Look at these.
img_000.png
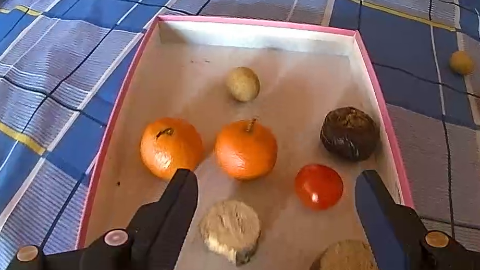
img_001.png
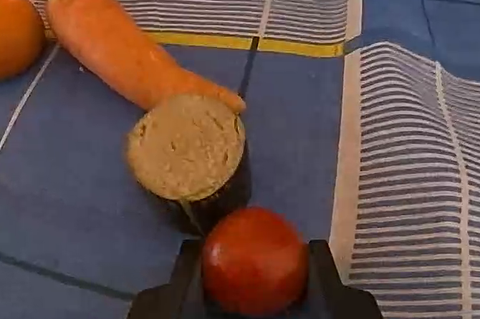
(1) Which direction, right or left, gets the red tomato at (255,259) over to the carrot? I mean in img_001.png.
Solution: Left.
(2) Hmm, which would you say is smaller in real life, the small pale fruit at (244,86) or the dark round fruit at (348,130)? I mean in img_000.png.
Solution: The small pale fruit.
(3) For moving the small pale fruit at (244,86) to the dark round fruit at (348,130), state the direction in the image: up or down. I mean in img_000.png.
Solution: Down.
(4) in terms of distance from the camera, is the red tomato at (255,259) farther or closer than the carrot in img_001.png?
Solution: Closer.
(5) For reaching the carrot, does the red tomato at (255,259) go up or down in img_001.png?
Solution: Up.
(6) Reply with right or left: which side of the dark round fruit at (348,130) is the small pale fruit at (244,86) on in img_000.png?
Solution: Left.
